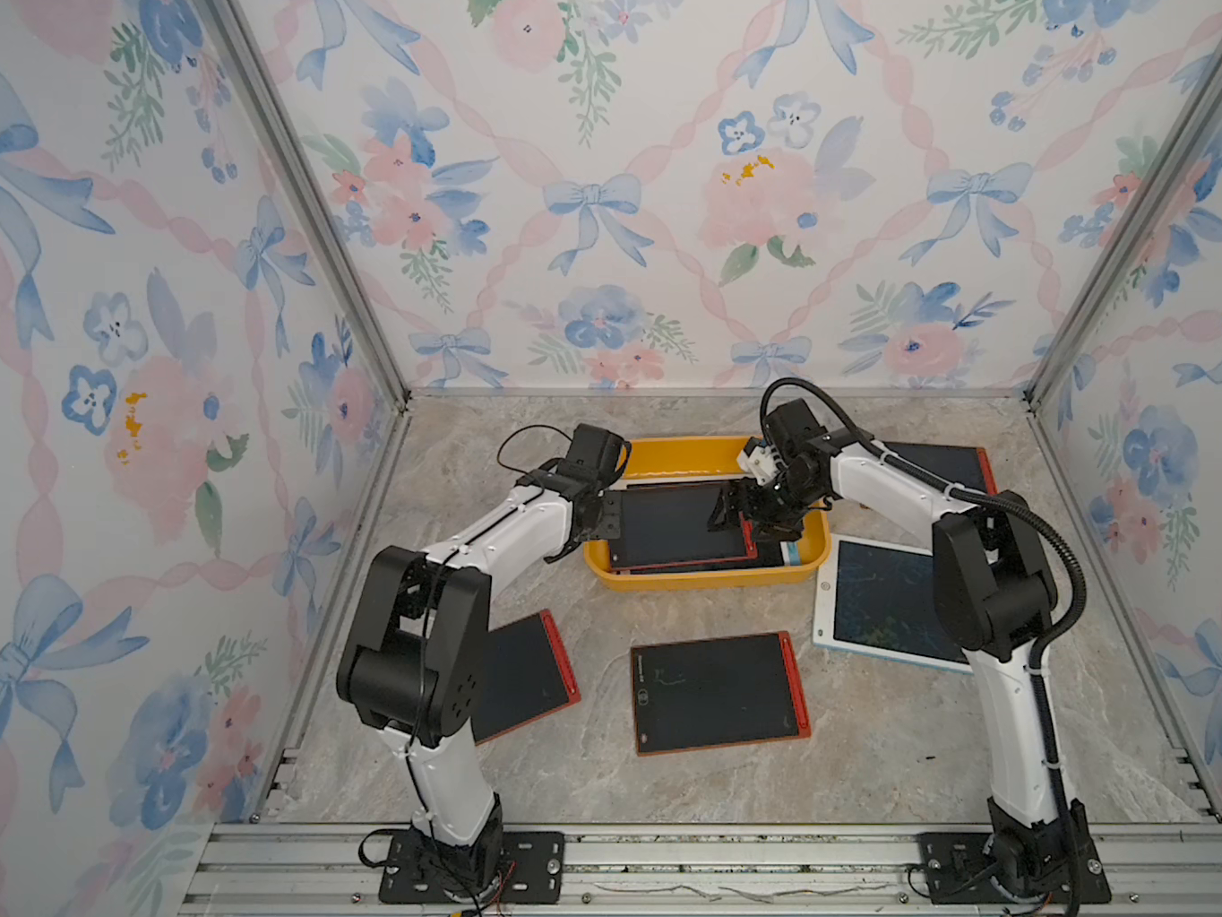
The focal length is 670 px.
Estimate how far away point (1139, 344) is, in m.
1.021
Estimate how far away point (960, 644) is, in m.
0.611
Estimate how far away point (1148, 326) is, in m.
0.983
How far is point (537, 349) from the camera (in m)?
1.195
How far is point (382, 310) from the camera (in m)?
1.124
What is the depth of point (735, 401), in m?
1.225
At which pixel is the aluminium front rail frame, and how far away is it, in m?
(631, 897), 0.744 m
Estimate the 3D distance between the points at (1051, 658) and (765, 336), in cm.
66.1
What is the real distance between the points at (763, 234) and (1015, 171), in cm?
36.0
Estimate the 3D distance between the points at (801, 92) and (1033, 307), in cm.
54.9
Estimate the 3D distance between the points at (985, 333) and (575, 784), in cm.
97.1
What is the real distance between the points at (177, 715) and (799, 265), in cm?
100.1
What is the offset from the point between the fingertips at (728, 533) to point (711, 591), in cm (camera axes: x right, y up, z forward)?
-2.6, -8.2, -2.0
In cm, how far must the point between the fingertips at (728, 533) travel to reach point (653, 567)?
12.3
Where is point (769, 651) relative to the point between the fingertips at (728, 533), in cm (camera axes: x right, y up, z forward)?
5.0, -15.4, -7.4
